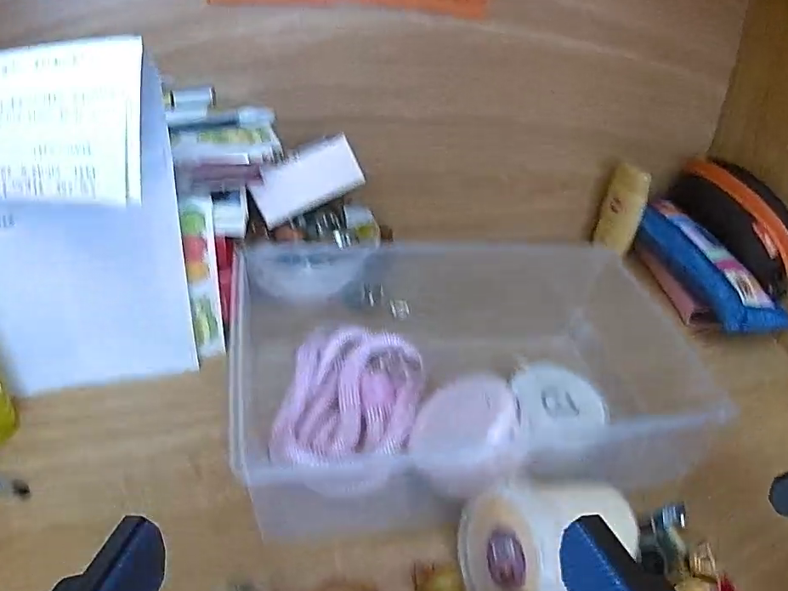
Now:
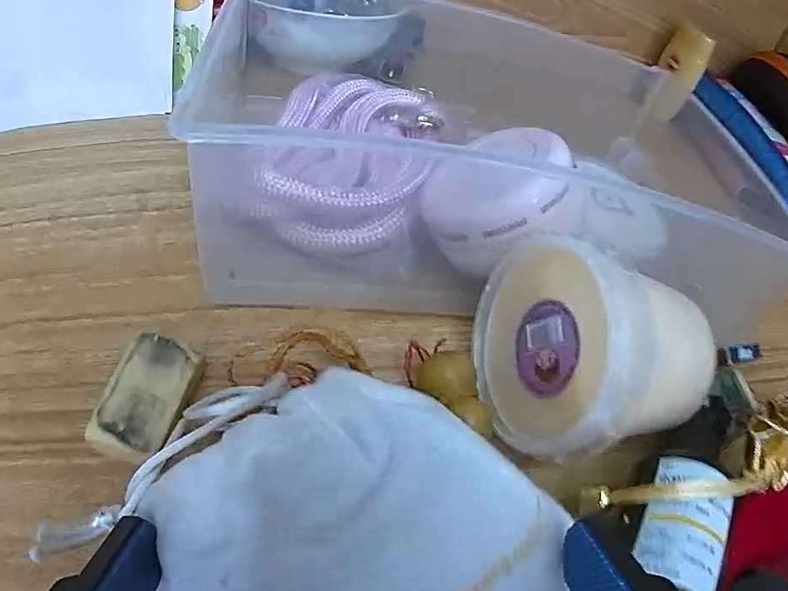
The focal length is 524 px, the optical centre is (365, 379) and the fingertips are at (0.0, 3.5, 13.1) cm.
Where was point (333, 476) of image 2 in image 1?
out of view
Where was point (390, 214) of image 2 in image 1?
[388, 465]
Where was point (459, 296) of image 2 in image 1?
[446, 518]
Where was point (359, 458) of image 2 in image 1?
out of view
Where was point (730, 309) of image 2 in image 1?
[656, 480]
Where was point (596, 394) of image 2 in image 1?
out of view
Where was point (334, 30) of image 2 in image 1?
[320, 276]
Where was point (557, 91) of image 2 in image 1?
[511, 291]
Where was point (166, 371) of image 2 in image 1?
out of view
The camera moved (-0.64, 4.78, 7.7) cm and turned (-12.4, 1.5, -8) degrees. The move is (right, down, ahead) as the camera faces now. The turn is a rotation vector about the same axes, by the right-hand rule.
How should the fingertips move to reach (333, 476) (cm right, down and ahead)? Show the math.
Same point in image 1: out of view, so can't triangulate
Depth by eye ≈ 11.3 cm
Right of the camera = (x - centre x) * depth / focal length = (333 - 365) * 11.3 / 524 = -0.7 cm
Down from the camera = (y - centre y) * depth / focal length = (476 - 379) * 11.3 / 524 = 2.1 cm
From the fingertips = (right, down, depth) - fingertips = (-0.7, 2.1, 11.3) - (0.0, 3.5, 13.1) = (-0.7, -1.4, -1.8) cm
Between the fingers? maybe
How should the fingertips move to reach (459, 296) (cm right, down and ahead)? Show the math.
Same point in image 1: (446, 518)
Lens distortion: small
With the camera's turn undone = (446, 518) rotated by (12.4, -1.5, 8) degrees = (418, 410)
Disparity in y = 410 - 296 = 114 px
Pixels from centre = 410 - 379 = 31 px
Depth = (focal length * move down - pixels from centre * move ahead) / disparity = (524 * 4.78 - 31 * 7.7) / 114 = (2504.72 - 238.7) / 114 = 2266.02 / 114 = 19.9 cm
Right of the camera = (x - centre x) * depth / focal length = (459 - 365) * 19.9 / 524 = 3.6 cm
Down from the camera = (y - centre y) * depth / focal length = (296 - 379) * 19.9 / 524 = -3.2 cm
From the fingertips = (right, down, depth) - fingertips = (3.6, -3.2, 19.9) - (0.0, 3.5, 13.1) = (3.6, -6.7, 6.8) cm
Between the fingers? no
